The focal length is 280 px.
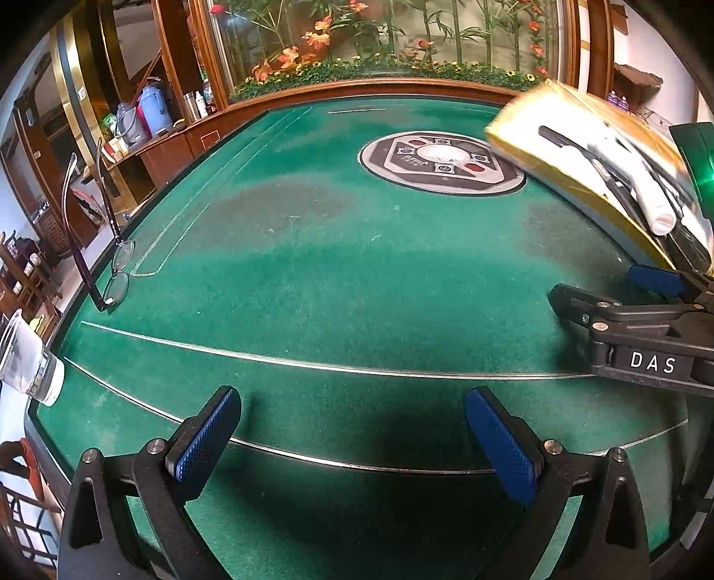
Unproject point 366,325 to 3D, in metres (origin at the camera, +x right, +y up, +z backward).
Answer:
(0.007, -0.009, -0.145)

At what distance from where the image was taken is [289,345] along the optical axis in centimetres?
14.2

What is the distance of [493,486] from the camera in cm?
8.7

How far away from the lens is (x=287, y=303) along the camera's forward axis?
0.161 metres

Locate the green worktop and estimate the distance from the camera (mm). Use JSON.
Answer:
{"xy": [335, 268], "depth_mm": 174}

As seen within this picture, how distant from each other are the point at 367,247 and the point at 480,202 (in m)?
0.114

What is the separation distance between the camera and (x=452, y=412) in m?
0.111

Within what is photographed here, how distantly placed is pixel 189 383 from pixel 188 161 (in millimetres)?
1565

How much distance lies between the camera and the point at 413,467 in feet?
0.324

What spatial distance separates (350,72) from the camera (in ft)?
3.069

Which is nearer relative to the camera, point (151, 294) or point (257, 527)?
point (257, 527)

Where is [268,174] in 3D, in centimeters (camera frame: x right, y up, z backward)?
(-10.0, 15.7, -28.6)

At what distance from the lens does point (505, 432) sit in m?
0.073

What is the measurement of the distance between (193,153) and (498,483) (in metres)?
1.675

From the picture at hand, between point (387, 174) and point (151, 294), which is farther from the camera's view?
point (387, 174)

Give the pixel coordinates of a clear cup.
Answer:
(27, 366)

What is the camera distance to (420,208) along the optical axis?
0.206m

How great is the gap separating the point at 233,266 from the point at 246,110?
4.538ft

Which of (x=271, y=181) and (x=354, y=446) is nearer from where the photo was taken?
(x=354, y=446)
